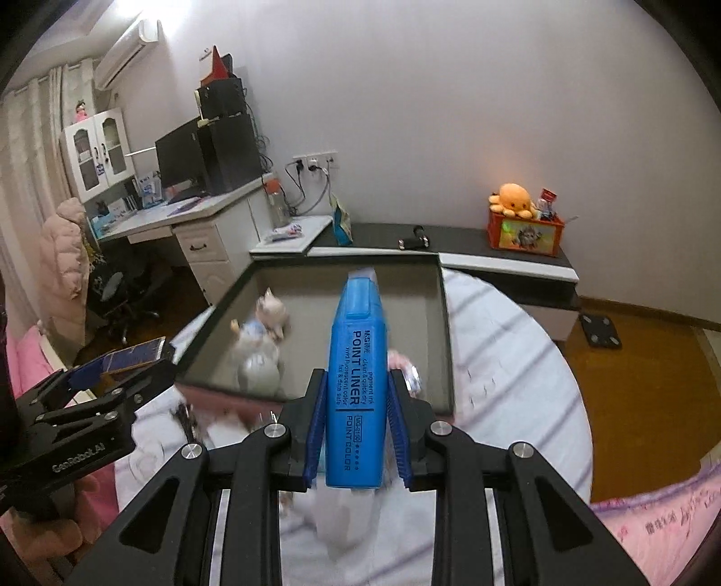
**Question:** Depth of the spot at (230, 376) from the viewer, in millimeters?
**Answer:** 301 millimeters

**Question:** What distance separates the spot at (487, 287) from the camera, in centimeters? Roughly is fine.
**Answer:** 37 centimeters

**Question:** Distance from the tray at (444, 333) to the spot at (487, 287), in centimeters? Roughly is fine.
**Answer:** 16 centimeters

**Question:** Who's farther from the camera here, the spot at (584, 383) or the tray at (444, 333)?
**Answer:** the spot at (584, 383)

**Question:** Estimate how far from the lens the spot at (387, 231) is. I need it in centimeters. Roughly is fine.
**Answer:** 127 centimeters

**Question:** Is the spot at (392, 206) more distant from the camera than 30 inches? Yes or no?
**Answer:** yes

